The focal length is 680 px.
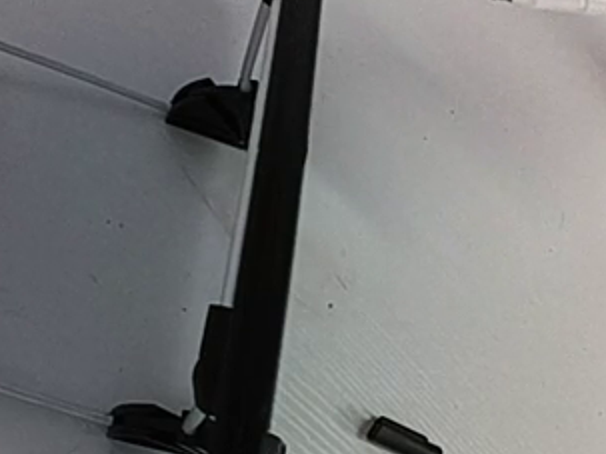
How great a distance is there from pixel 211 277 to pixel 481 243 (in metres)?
0.181

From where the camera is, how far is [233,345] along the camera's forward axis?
0.075 metres

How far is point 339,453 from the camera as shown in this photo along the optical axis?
0.310 metres

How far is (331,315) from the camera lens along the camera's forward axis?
33.7 centimetres

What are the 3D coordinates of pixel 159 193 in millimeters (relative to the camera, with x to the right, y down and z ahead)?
(-68, -16, 317)

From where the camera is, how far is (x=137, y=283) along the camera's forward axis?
294 millimetres

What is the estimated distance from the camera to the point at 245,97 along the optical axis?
1.148 feet

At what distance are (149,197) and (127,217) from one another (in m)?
0.016

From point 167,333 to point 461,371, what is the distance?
0.168m

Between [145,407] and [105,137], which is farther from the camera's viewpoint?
[105,137]

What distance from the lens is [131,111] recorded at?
1.075 feet

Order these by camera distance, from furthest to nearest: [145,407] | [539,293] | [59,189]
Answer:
1. [539,293]
2. [59,189]
3. [145,407]

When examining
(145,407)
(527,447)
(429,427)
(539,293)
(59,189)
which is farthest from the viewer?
(539,293)

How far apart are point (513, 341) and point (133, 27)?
0.282 meters

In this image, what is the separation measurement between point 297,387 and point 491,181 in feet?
0.677

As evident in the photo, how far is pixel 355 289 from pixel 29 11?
0.223 m

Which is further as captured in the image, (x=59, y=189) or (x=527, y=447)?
(x=527, y=447)

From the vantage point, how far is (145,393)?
0.276 m

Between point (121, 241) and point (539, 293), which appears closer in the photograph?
point (121, 241)

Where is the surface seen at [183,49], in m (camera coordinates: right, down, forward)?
(-0.064, -0.097, 0.358)

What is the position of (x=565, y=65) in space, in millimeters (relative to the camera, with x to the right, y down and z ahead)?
(230, -140, 555)

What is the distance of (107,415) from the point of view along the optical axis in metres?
0.265

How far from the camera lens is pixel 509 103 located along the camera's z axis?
485 mm
